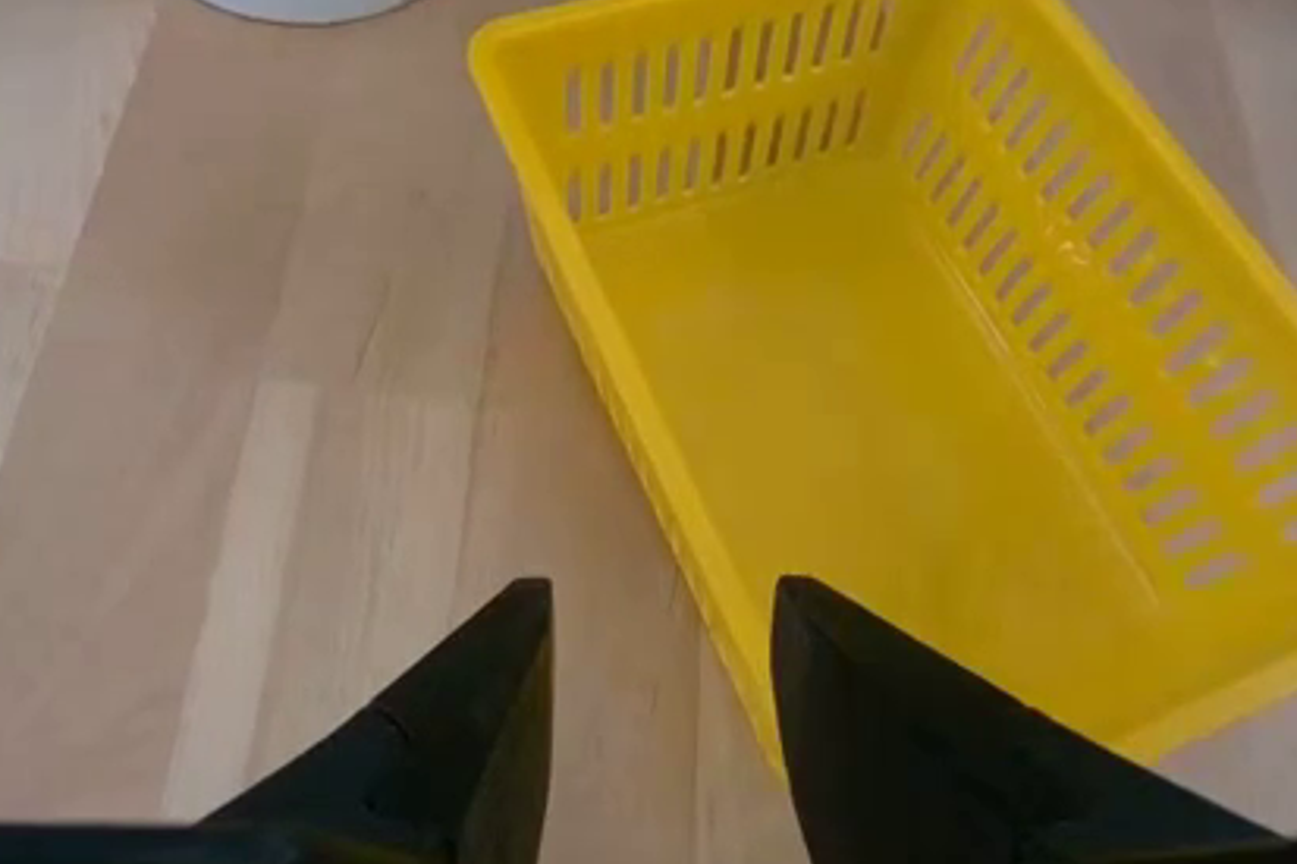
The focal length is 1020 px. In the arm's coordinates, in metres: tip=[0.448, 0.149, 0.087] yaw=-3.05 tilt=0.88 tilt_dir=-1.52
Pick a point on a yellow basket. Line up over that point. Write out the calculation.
Yellow basket: pixel (1185, 428)
Spot straight below the gripper: (601, 783)
Gap right in the image ≈ 0.109 m
Gap up in the image ≈ 0.058 m
Image right, in the arm's axes = (cos(yaw), sin(yaw)) = (cos(-3.05), sin(-3.05)) = (-0.996, -0.091)
Image up, in the arm's axes = (-sin(yaw), cos(yaw)) = (0.091, -0.996)
Move = gap right × image right + gap up × image up = 0.109 × (-0.996, -0.091) + 0.058 × (0.091, -0.996) = (-0.103, -0.068) m
New position = tip + move = (0.448, 0.149) + (-0.103, -0.068) = (0.345, 0.081) m
Length of the move = √((-0.103)² + (-0.068)²) = 0.123 m
Lined up already (within 0.02 m)? 0.123 ≥ 0.02, so no
